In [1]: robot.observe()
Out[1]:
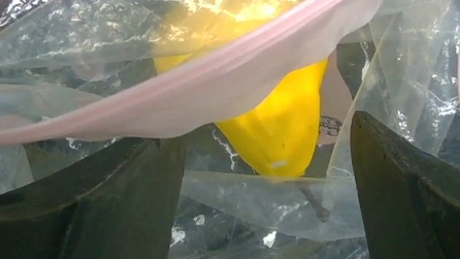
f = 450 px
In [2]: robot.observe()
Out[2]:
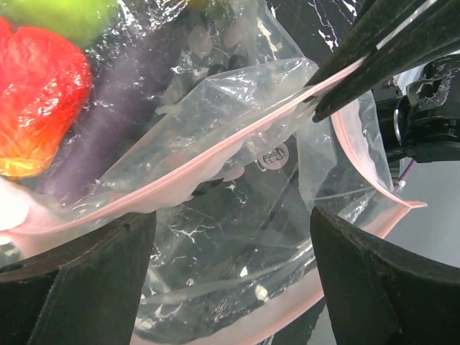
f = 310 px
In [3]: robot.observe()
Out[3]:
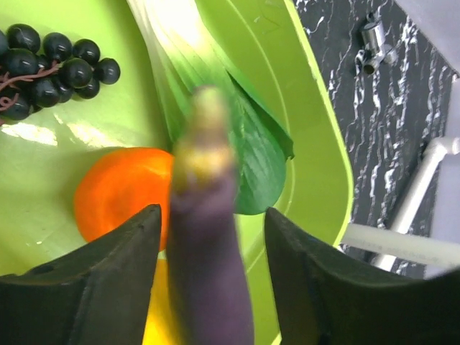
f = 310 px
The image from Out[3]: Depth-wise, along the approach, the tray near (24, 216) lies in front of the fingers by 3 centimeters.
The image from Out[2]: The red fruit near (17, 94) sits 12 centimeters from the gripper's fingertips.
